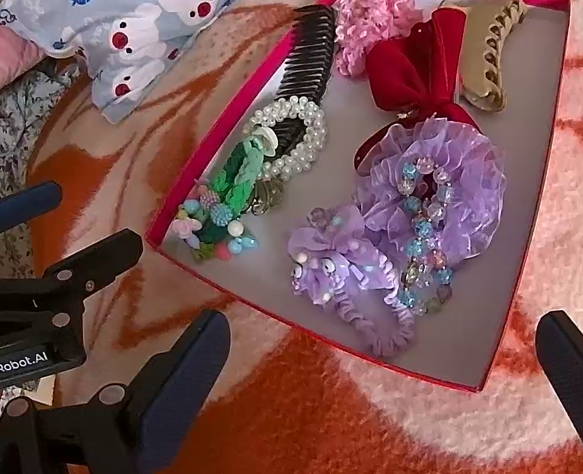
### Need depth of point (450, 358) from the camera. Answer in centimeters.
16.1 centimetres.

### closer to camera: point (210, 26) or point (257, 123)?
Point (257, 123).

### What distance is there between point (289, 182) and point (210, 26) (centimeters)?
29.2 centimetres.

### What depth does the camera see point (289, 182) at (centimeters)?
24.8 centimetres.

### Along the viewing direction, how far away is point (61, 275) (centimeters)?
13.8 centimetres.

